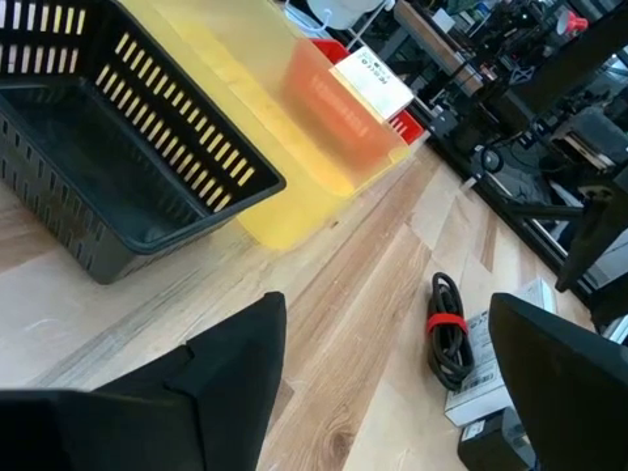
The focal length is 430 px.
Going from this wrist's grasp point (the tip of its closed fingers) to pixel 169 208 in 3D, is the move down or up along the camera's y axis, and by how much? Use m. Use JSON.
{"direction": "up", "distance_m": 0.037}

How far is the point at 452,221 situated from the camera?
542 mm

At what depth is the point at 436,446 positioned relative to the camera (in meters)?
0.271

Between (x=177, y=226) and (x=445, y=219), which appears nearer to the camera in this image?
(x=177, y=226)

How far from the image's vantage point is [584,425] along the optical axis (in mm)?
66

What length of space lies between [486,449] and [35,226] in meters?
0.286

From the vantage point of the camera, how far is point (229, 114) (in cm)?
25.7

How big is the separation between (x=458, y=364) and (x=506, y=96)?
1.517 feet

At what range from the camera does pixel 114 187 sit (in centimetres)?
25.4

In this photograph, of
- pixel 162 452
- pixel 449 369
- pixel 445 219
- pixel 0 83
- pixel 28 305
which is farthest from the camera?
pixel 445 219

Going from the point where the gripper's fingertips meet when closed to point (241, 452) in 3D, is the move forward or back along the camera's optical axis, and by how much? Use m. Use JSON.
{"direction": "back", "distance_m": 0.030}

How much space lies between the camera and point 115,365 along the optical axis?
0.190m

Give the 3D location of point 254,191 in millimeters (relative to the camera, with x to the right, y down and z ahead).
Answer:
(-34, -26, 256)

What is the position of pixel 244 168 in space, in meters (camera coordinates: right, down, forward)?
(-0.040, -0.040, 0.256)

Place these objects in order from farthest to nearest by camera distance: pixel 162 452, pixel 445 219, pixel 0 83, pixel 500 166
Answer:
pixel 500 166
pixel 445 219
pixel 0 83
pixel 162 452

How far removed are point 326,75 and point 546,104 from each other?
0.359 metres

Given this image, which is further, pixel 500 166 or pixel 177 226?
pixel 500 166

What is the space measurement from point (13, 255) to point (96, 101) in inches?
5.17

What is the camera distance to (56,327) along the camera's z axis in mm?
186

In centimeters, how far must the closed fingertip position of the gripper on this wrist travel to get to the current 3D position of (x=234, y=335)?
4.4

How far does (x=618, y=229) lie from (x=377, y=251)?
18.8 centimetres

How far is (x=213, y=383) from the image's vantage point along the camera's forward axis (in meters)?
0.066

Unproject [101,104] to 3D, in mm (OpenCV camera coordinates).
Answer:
(-135, -84, 285)

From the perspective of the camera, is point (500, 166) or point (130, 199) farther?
point (500, 166)

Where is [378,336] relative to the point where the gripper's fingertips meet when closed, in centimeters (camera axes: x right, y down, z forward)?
(2.7, 5.4, 19.9)

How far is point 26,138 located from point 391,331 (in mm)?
250

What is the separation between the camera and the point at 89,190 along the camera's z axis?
24.4 cm
